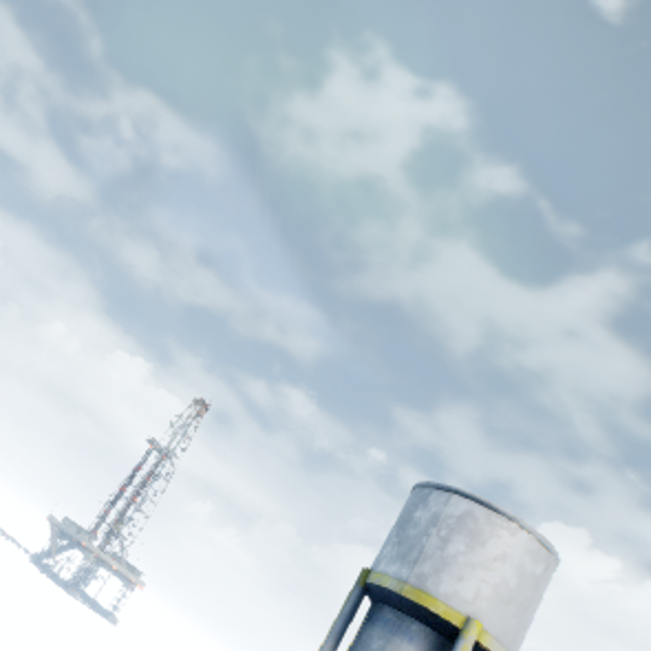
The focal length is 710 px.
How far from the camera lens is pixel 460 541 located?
19.4 meters

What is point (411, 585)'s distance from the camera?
1899 cm

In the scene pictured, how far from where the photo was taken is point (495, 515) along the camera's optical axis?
777 inches

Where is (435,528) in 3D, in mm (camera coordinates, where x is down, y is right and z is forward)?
(5399, 2663, 19795)

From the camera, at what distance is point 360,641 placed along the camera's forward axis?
19291 mm

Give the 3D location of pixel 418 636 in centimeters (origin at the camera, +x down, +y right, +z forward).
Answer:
(784, 209, 1867)

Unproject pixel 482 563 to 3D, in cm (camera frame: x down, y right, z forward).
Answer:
(605, 369, 1914)

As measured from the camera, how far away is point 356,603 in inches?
785

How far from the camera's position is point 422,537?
19.8 metres

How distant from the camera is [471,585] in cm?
1887

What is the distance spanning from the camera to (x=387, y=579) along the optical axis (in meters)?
19.5

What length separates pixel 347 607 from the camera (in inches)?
782
